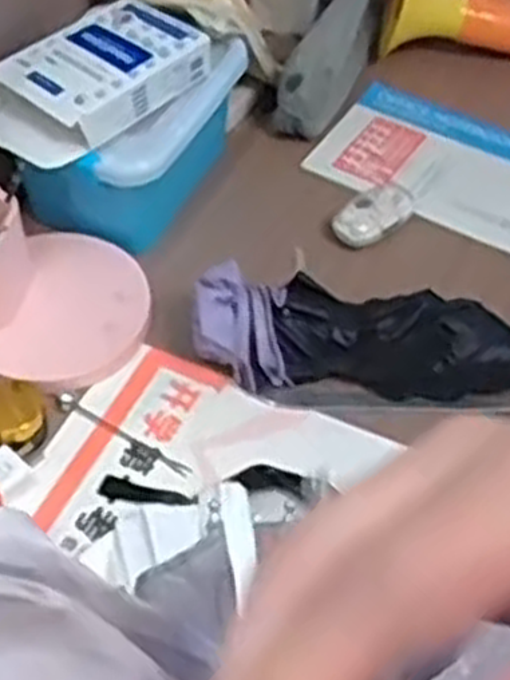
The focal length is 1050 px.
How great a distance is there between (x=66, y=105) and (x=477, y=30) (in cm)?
43.2

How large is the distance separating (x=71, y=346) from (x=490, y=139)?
16.35 inches

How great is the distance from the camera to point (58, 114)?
2.407 ft

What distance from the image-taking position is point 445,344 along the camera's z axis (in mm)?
703

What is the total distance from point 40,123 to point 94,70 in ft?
0.18

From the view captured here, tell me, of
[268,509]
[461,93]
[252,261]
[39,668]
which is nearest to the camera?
[39,668]

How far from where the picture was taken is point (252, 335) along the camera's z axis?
0.72 m

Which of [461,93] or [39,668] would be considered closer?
[39,668]

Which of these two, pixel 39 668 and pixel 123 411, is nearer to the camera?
pixel 39 668

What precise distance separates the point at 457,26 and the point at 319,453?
472mm

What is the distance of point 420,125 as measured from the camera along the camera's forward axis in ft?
3.05

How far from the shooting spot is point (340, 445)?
0.72m

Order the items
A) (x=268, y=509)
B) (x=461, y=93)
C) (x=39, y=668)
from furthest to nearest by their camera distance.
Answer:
(x=461, y=93) > (x=268, y=509) > (x=39, y=668)

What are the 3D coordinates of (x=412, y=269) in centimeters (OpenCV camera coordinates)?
(12.6, -5.7, 84.5)

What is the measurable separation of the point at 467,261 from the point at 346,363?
0.585ft

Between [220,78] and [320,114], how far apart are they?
0.324ft

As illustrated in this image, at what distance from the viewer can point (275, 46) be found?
1012 millimetres

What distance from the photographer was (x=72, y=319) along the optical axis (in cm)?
76.3

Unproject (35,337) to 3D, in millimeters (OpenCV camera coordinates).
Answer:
(-158, -2, 748)

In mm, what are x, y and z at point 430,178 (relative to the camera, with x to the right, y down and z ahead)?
(146, -135, 880)

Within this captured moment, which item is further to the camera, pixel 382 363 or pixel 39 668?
pixel 382 363

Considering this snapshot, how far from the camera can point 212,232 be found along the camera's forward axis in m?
0.84

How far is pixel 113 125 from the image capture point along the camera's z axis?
0.76 metres
